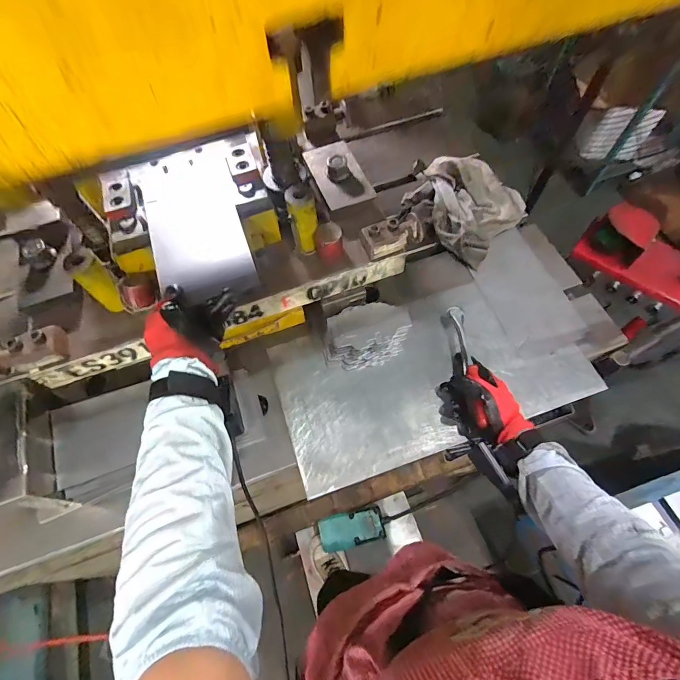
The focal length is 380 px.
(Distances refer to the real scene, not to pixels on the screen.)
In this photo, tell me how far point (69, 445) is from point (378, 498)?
96.1 centimetres

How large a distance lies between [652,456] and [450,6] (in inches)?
74.46

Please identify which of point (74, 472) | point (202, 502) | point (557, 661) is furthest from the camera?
point (74, 472)

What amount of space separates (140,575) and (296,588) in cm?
115.5

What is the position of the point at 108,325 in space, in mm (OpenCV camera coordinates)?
(-354, -21, 581)

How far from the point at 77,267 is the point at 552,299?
0.74 metres

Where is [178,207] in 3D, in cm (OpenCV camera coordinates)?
(-23.0, -18.8, 54.3)

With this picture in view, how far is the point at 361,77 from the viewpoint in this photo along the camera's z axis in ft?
0.72

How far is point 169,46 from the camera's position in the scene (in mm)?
176

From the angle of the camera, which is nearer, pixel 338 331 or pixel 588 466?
pixel 338 331

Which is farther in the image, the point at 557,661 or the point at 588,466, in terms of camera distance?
the point at 588,466

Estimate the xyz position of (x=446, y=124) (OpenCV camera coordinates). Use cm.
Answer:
(25.7, -51.9, 92.4)

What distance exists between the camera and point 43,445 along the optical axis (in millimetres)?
531

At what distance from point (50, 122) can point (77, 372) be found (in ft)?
1.54

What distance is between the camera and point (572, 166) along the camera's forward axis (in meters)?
2.21

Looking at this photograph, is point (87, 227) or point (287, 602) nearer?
point (87, 227)

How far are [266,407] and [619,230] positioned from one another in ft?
3.23

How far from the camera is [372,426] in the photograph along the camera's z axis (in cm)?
61.1

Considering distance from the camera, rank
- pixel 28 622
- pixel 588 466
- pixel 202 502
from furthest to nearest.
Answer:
1. pixel 588 466
2. pixel 28 622
3. pixel 202 502

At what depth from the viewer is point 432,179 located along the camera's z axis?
2.515 ft

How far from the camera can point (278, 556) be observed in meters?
1.24

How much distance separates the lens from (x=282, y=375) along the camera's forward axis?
65.8cm

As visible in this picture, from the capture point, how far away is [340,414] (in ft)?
2.03
